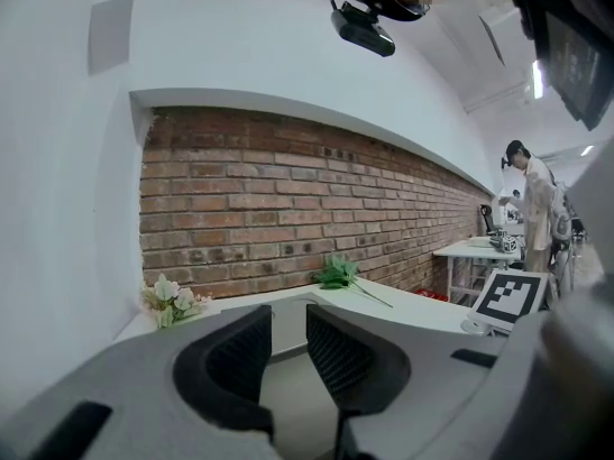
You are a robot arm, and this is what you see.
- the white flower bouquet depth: 35.2 centimetres
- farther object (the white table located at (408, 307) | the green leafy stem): the green leafy stem
